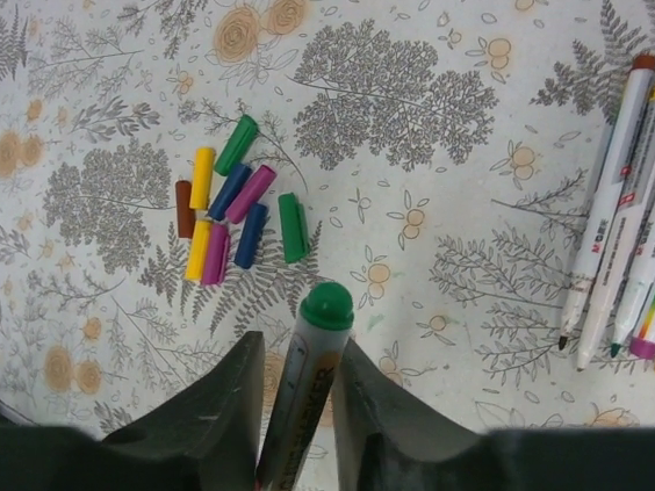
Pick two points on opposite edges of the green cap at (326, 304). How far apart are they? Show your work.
Real size ≈ 1.0 cm
Endpoints: (326, 282), (326, 330)
Apparent size = 330 - 282 = 48 px
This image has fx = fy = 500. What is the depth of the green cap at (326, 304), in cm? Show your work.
Distance from the camera = focal length * real size / apparent size = 500 * 1.0 / 48 = 10.4 cm
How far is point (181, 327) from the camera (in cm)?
35.4
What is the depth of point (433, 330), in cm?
26.6
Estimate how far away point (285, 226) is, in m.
0.305
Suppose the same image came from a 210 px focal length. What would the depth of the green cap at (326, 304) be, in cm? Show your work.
Distance from the camera = focal length * real size / apparent size = 210 * 1.0 / 48 = 4.4 cm
